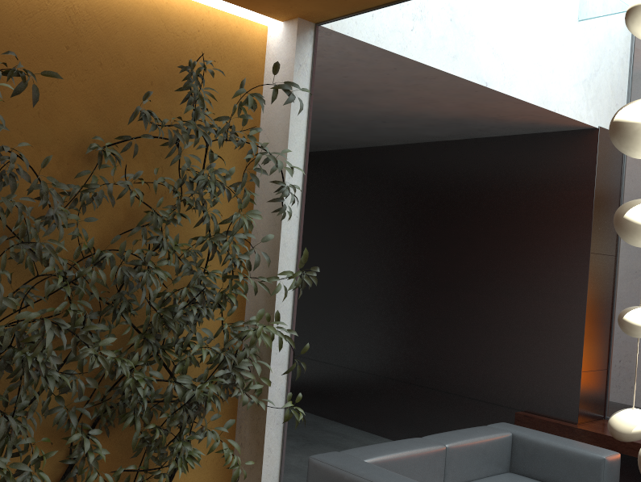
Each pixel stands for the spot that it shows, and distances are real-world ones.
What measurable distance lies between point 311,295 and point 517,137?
3050mm

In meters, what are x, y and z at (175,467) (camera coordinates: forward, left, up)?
(3.16, 0.64, -1.00)

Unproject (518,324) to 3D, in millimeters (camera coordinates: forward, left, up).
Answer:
(6207, -1716, -721)

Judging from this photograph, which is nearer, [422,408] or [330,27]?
[330,27]

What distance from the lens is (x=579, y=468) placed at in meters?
4.67

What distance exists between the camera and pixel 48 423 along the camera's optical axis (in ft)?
10.3

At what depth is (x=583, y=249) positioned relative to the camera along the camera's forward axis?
5811 mm

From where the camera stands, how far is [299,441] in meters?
6.87

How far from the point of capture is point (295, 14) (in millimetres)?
3614

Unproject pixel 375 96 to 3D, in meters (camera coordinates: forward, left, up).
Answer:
(5.30, -0.41, 1.07)

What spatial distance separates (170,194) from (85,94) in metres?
0.61

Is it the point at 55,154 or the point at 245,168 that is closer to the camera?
the point at 55,154

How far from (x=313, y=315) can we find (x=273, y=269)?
15.0ft

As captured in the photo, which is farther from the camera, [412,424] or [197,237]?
[412,424]

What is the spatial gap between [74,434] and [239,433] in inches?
42.4

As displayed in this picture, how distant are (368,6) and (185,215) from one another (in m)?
1.32

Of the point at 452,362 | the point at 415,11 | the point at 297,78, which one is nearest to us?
the point at 297,78

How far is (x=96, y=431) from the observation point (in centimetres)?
299

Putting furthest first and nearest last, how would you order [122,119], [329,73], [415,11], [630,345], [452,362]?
[452,362]
[630,345]
[329,73]
[415,11]
[122,119]

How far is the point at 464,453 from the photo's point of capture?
466 cm

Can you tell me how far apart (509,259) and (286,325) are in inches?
127

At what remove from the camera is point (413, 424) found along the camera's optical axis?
23.0 ft

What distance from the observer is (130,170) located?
11.0 feet
